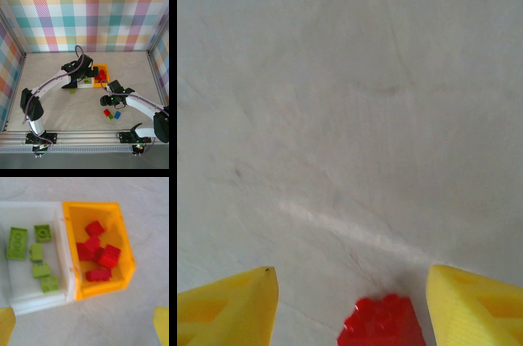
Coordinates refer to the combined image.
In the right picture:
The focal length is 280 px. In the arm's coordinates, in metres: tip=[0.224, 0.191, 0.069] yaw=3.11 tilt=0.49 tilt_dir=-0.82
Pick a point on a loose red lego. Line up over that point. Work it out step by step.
Loose red lego: at (380, 328)
Spot straight below the gripper: (390, 228)
Offset right in the picture ≈ 0.000 m
Offset up in the picture ≈ -0.042 m
Picture right, in the arm's axes = (cos(yaw), sin(yaw)) = (cos(3.11), sin(3.11)) = (-1.000, 0.032)
Picture up, in the arm's axes = (-sin(yaw), cos(yaw)) = (-0.032, -1.000)
Move = offset right × picture right + offset up × picture up = 0.000 × (-1.000, 0.032) + (-0.042) × (-0.032, -1.000) = (0.001, 0.042) m
Goal = tip + move = (0.224, 0.191) + (0.001, 0.042) = (0.225, 0.233) m
Length of the move = √(0.001² + 0.042²) = 0.042 m
Already lined up (within 0.02 m)? 0.042 ≥ 0.02, so no
